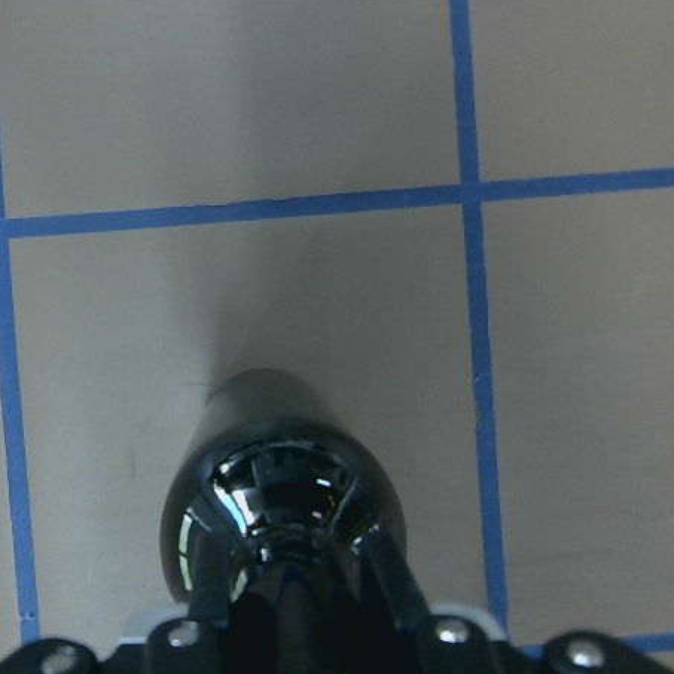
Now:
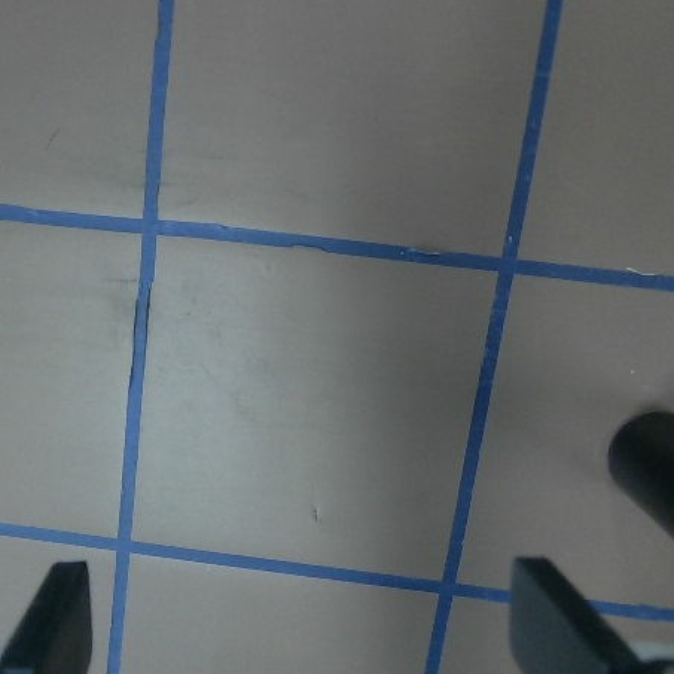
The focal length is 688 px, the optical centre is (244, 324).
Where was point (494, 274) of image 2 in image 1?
out of view
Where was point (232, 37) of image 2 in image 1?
[571, 411]
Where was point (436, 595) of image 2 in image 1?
out of view
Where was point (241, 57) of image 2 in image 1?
[586, 432]
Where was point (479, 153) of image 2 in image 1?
out of view
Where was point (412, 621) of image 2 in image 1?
out of view
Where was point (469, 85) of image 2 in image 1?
out of view
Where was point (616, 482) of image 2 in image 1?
out of view
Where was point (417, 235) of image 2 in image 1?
out of view
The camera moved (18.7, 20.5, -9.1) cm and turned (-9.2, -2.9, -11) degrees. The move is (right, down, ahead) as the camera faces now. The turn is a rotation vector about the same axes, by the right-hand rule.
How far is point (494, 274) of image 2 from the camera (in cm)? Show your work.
Same point in image 1: out of view, so can't triangulate
Estimated depth ≈ 45.9 cm
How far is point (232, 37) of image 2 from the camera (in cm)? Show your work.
Same point in image 1: (571, 411)
Lens distortion: small
With the camera's turn undone = (571, 411) rotated by (9.2, 2.9, 11) degrees = (597, 366)
Parallax in x = 597 − 232 = 365 px
Pixels from centre = 597 − 244 = 353 px
Depth = (focal length × move right − pixels from centre × move ahead) ÷ parallax = (688 × 18.7 − 353 × (-9.1)) ÷ 365 = (12865.6 − (-3212.3)) ÷ 365 = 16077.9 ÷ 365 = 44.0 cm
